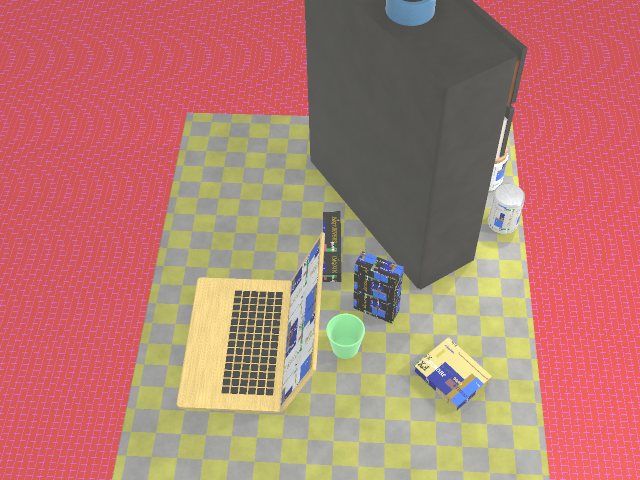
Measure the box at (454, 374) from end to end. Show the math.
Physical size ≈ 13.2 cm
Edges: (431, 351), (474, 394)
Size in the image = √((474 − 431)² + (394 − 351)²) = 61 px
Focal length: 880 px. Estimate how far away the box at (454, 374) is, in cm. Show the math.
Depth = focal length × physical size ÷ size in the image = 880 × 13.2 ÷ 61 = 190.4 cm
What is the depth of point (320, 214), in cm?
218.1
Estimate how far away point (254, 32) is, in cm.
395.2
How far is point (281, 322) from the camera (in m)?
1.98
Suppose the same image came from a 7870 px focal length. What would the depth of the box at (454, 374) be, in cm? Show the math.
Depth = focal length × physical size ÷ size in the image = 7870 × 13.2 ÷ 61 = 1703.0 cm
